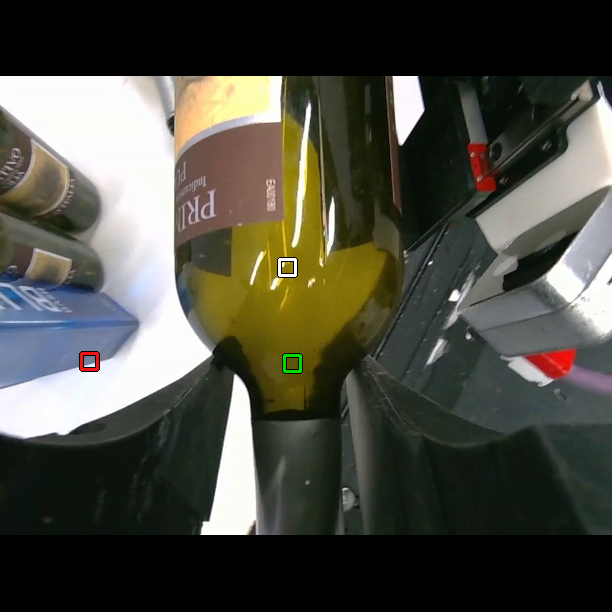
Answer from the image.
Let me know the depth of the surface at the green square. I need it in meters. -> 0.109 meters
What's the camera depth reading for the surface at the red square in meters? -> 0.374 meters
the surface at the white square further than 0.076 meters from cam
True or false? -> True
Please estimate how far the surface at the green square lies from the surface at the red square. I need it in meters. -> 0.344 meters
